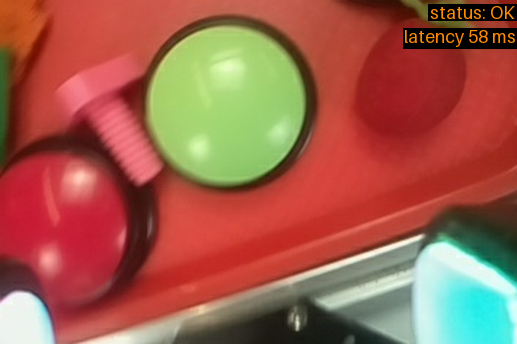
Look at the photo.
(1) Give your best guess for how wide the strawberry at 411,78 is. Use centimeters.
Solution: Approx. 4.3 cm
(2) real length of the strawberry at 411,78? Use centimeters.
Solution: Approx. 6.2 cm
